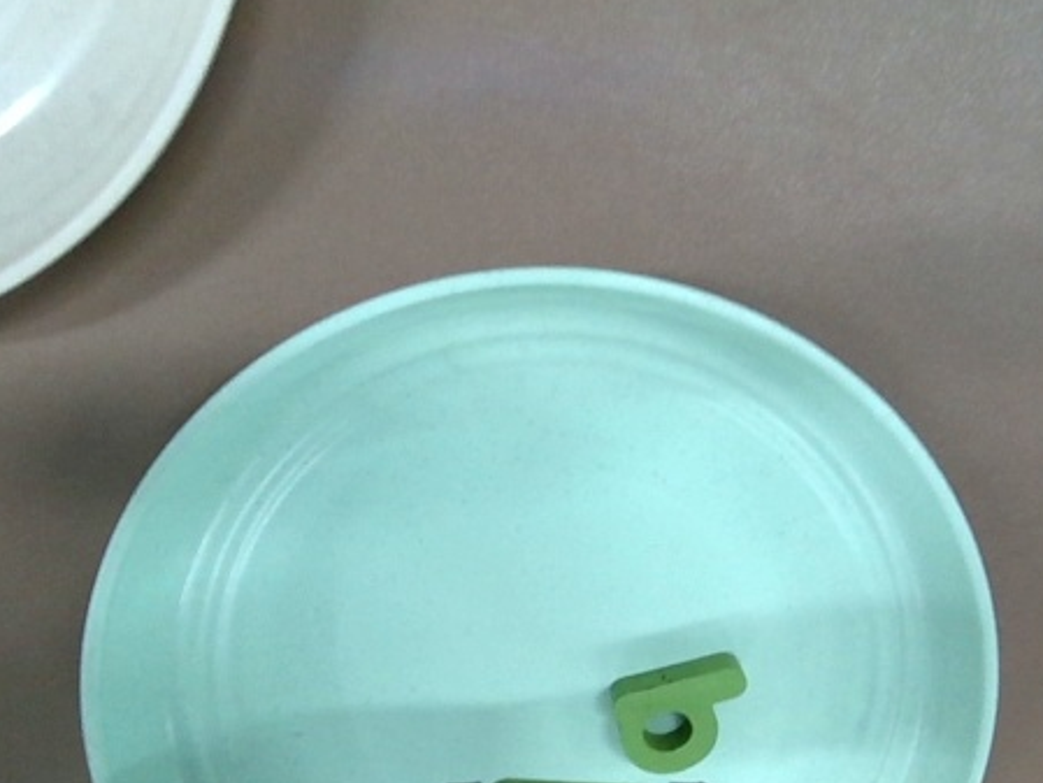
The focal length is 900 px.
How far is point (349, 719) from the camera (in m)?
0.22
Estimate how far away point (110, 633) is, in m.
0.18
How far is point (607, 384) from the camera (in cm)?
19.9
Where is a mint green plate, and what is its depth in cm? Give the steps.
Position in the image: (507, 491)
Opposite edges: (91, 612), (985, 590)
Apparent size = √((985 − 91)² + (612 − 590)²) = 894 px
Actual size ≈ 18.9 cm
Distance from the camera = focal length × actual size / apparent size = 900 × 18.9 / 894 = 19.0 cm
